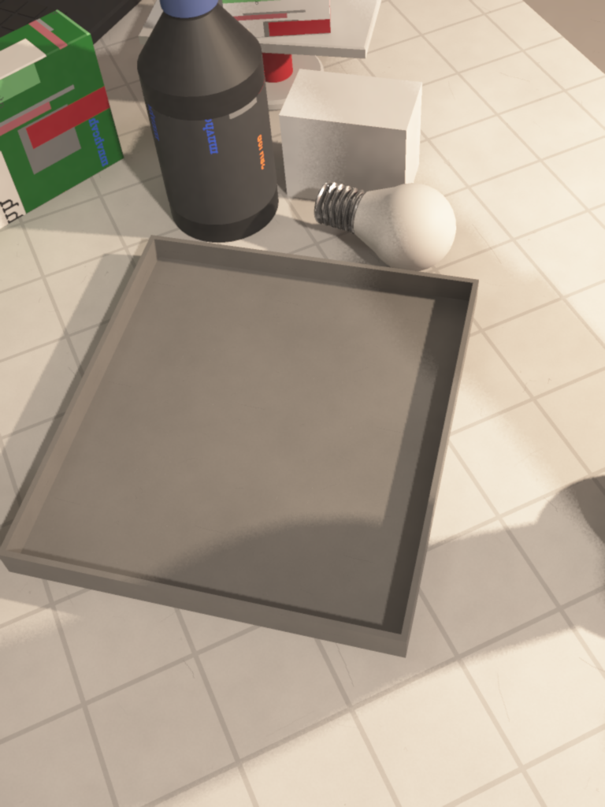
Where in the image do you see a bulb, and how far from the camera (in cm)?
[392, 221], 52.3 cm

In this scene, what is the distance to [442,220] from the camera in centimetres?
52.4

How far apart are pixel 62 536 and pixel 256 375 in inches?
5.19

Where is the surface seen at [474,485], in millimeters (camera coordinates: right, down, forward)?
(85, 40, 471)

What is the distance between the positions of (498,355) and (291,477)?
0.440 feet

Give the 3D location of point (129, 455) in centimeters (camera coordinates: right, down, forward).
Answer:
(-8.9, 2.7, 49.1)

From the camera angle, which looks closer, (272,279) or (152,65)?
(152,65)

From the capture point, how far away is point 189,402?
509mm

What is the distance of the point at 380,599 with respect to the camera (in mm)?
436

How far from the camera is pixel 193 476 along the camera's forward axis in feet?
1.579

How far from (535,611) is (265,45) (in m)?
0.378

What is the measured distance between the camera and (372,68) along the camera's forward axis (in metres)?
0.675

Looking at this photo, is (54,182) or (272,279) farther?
(54,182)

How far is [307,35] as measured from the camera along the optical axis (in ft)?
1.949

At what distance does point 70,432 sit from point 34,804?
0.592 feet

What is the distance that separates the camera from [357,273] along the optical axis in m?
0.542

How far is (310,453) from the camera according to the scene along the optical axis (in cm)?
48.5

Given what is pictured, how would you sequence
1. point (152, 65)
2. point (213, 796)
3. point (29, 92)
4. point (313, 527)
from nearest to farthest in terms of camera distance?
1. point (213, 796)
2. point (313, 527)
3. point (152, 65)
4. point (29, 92)
